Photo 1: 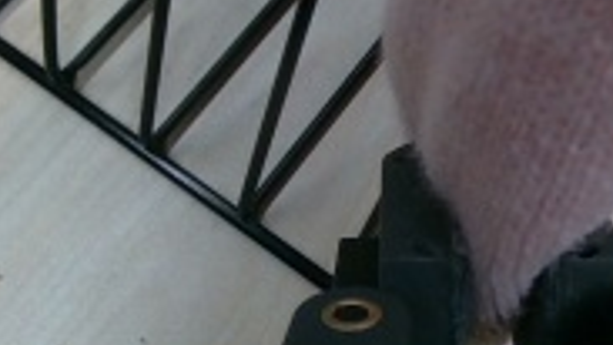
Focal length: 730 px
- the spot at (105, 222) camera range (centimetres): 20.2
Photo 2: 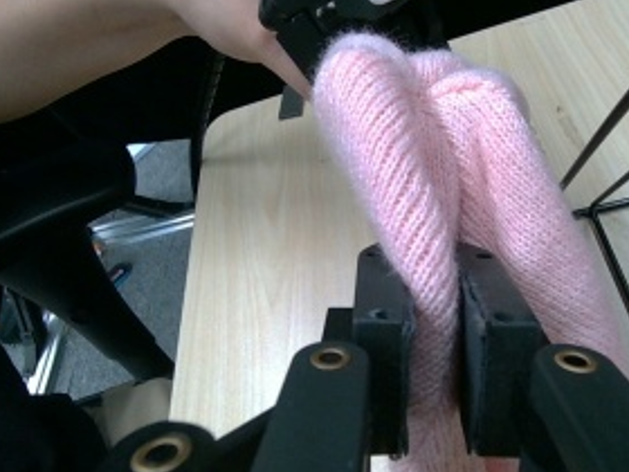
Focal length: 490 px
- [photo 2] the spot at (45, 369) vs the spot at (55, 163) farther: spot at (45, 369)
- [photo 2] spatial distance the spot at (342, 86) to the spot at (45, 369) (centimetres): 136.4
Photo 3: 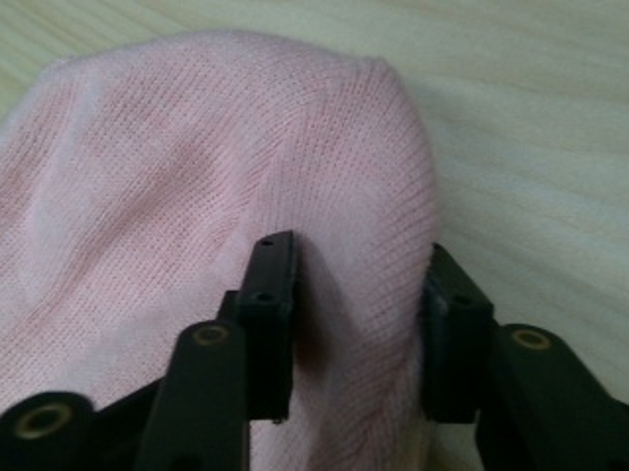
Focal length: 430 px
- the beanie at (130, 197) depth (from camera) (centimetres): 10.3
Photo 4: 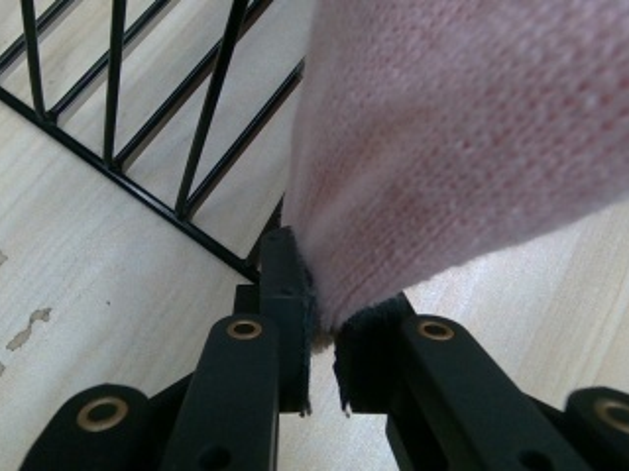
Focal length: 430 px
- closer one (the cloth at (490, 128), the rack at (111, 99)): cloth
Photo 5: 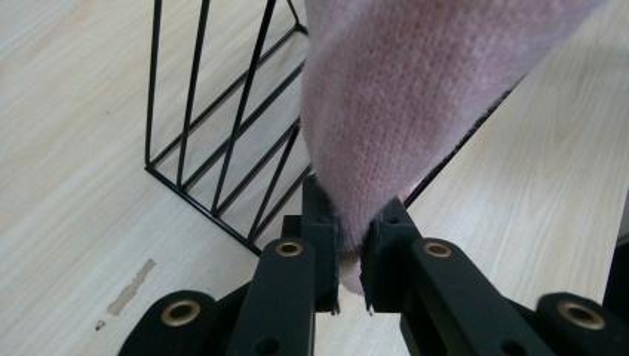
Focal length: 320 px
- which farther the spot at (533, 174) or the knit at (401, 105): spot at (533, 174)
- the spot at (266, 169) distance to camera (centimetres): 25.4
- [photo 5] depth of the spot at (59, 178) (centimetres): 23.5
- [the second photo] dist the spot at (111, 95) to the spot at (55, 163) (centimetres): 86.8
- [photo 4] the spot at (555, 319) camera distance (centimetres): 17.7
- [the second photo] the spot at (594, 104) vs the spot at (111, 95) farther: spot at (111, 95)
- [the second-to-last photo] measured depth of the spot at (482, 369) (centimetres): 6.5
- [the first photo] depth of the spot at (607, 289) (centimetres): 7.7
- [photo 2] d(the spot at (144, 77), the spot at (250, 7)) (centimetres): 100.8
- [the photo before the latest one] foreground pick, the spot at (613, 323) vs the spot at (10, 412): spot at (10, 412)
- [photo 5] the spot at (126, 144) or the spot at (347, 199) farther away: spot at (126, 144)
